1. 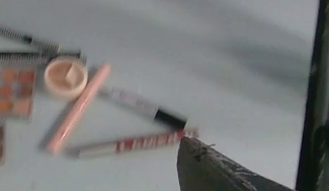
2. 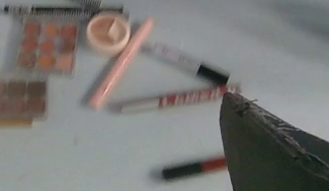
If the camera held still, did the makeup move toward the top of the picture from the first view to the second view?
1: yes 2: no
1
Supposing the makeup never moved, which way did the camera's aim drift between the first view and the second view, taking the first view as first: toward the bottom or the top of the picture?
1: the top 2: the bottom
2
